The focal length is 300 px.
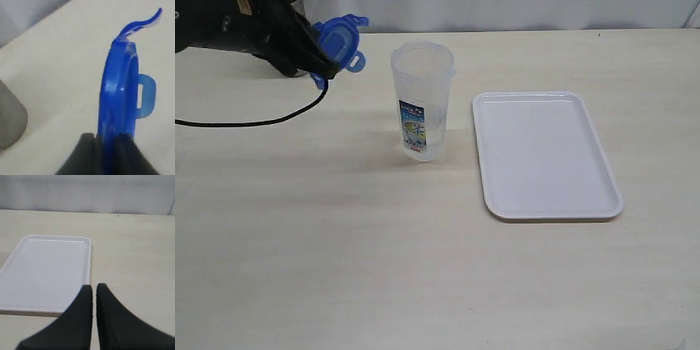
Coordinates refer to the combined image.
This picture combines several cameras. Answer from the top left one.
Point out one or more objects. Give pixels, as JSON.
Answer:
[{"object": "blue lid", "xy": [122, 85]}]

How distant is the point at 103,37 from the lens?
1.307ft

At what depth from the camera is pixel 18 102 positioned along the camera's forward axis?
14.23 inches

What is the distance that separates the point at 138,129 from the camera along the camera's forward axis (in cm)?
32.1

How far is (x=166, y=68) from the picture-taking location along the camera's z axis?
1.137 feet

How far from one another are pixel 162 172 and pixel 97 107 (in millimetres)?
104

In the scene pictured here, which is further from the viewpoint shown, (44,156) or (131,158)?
(44,156)

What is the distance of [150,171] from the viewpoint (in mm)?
87

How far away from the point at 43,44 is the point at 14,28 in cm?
5.2

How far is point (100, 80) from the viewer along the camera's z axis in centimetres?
36.7

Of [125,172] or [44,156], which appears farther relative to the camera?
[44,156]

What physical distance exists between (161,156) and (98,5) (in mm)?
230

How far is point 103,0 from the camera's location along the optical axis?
1.411 ft

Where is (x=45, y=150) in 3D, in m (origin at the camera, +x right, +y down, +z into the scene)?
(-0.046, 0.070, 0.345)

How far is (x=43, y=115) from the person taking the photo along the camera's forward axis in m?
0.368

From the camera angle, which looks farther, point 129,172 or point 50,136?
point 50,136

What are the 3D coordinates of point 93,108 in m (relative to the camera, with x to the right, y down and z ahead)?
(0.007, 0.024, 0.351)
